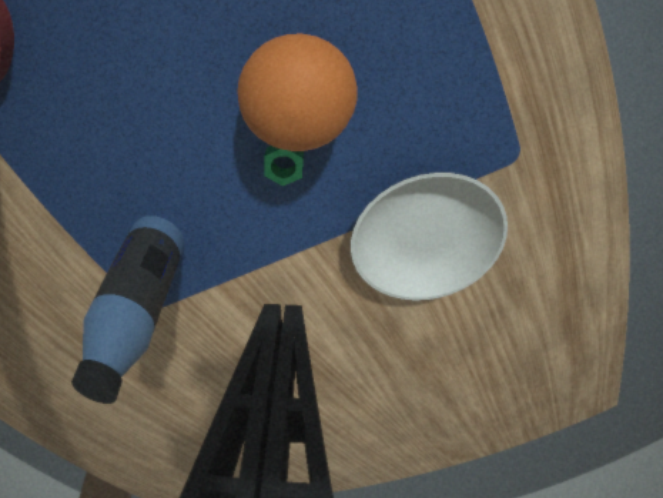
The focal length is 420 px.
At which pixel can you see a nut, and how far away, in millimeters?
[280,171], 285 millimeters

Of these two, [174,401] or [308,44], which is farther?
[174,401]

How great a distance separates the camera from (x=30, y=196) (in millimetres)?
298

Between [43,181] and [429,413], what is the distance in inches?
20.44

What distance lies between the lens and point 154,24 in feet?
0.721

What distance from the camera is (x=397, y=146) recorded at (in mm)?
281

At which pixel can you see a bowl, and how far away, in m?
(429, 236), 0.326 m

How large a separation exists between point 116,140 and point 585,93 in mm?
343

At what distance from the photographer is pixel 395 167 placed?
0.291m

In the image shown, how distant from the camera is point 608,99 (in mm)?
253

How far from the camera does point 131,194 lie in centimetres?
30.0

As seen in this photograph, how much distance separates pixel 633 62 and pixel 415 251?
1123 mm

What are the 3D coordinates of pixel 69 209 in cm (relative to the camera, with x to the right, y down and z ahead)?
(-22.2, -3.2, 30.7)

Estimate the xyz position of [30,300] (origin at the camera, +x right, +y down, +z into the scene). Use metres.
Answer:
(-0.335, 0.061, 0.383)

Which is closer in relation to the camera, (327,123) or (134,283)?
(327,123)

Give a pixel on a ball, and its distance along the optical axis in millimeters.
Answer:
(297, 92), 191 millimeters

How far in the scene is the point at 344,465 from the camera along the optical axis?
0.644 metres

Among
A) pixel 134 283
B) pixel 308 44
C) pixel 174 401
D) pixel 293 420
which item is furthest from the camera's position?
pixel 174 401

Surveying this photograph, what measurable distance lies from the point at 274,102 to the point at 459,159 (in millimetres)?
152

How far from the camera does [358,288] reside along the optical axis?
14.54 inches

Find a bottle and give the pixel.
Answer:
[127,307]
